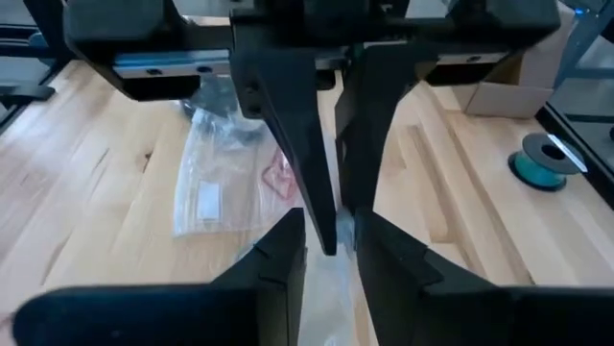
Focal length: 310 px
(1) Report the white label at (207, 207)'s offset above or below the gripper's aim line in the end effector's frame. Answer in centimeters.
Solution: Move 9.1 centimeters down.
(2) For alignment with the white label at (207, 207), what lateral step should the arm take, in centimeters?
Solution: Maybe 11.2 centimeters to the left.
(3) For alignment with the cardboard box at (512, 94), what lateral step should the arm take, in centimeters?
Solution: Maybe 27.7 centimeters to the right.
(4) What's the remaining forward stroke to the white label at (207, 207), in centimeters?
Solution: 19.1 centimeters along the approach axis.
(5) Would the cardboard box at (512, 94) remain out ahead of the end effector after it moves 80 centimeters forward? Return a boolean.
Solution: False
